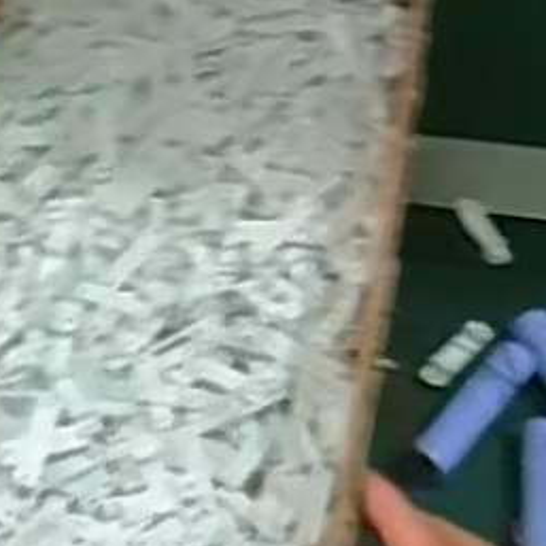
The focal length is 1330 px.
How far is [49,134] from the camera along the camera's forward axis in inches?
23.13

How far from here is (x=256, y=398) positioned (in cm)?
53.3

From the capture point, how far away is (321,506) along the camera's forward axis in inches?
19.10

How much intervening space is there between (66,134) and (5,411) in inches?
5.40

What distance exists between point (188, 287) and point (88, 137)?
0.086m

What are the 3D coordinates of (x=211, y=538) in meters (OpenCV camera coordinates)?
(-0.023, 0.097, 0.488)

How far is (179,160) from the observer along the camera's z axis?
58.7 centimetres

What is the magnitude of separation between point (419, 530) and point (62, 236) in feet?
0.702

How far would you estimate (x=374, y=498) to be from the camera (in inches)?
17.50

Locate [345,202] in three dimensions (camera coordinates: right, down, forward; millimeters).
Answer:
(30, -30, 566)

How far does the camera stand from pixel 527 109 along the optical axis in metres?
0.920

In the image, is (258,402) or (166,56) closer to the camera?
(258,402)

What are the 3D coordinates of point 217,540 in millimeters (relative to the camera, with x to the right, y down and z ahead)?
(-20, 97, 484)

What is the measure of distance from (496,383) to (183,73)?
0.208 metres

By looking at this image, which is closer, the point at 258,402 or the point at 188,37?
the point at 258,402

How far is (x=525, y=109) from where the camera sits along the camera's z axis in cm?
92.1

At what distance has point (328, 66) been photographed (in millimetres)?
624

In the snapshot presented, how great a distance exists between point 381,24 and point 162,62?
106 mm

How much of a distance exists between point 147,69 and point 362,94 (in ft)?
0.333

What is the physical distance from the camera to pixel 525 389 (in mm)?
562
